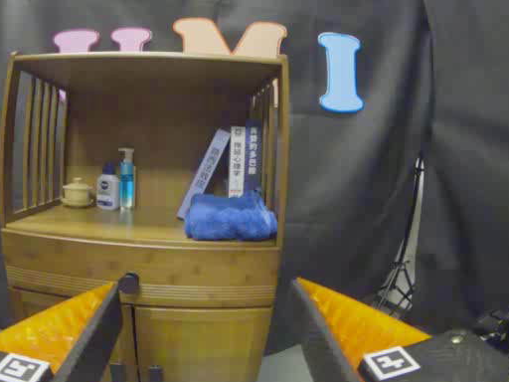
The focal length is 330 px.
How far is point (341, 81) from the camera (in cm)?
95.8
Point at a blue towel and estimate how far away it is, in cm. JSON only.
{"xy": [226, 218], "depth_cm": 57.6}
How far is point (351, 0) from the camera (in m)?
0.95
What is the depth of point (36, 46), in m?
0.88
